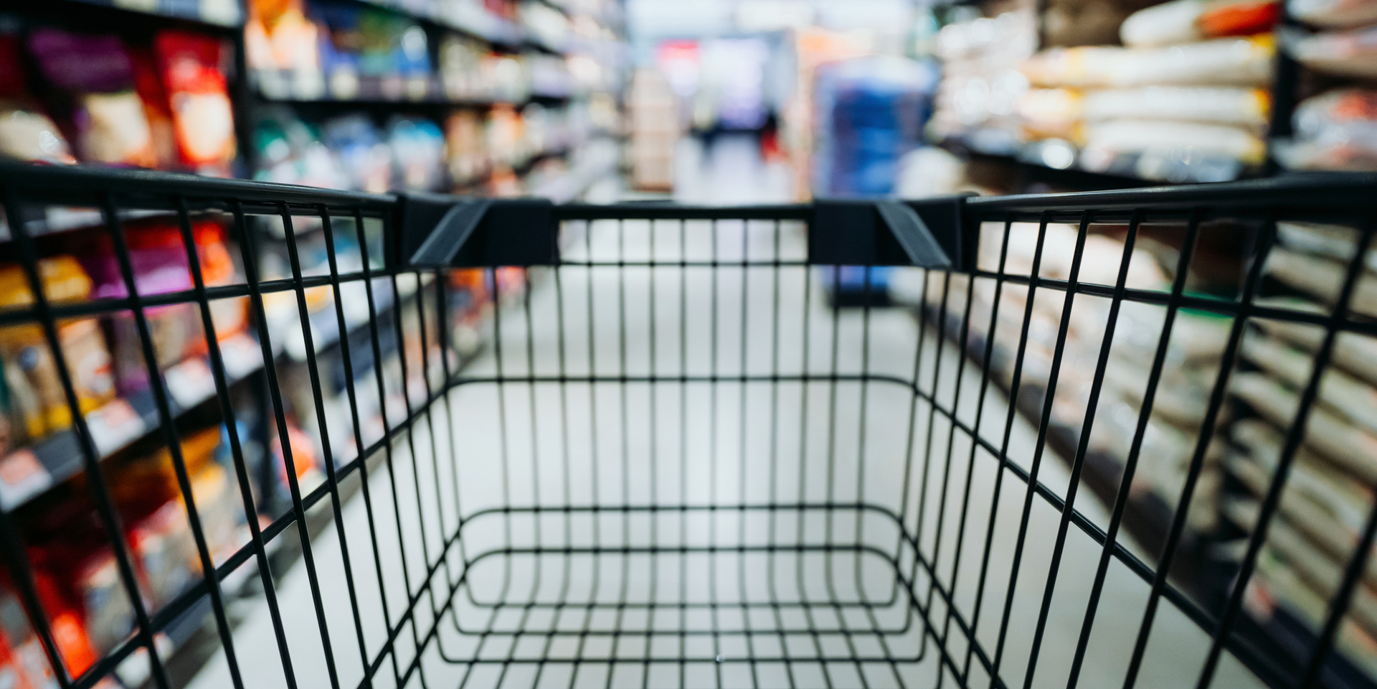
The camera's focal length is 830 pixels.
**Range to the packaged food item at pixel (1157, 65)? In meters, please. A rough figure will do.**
1.5

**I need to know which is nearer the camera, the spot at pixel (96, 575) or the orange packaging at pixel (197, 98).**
spot at pixel (96, 575)

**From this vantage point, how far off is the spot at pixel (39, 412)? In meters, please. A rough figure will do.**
1.1

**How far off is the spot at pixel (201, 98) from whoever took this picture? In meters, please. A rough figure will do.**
1.3

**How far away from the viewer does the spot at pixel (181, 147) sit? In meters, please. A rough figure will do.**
1.3

